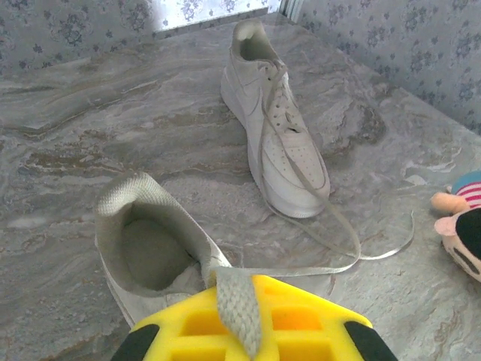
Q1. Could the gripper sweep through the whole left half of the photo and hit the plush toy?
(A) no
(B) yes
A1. A

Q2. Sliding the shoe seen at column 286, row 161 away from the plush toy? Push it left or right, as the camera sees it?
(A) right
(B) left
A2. B

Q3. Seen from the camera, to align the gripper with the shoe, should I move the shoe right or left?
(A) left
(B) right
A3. A

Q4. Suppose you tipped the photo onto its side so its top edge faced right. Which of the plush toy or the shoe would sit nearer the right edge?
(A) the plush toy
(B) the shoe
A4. B

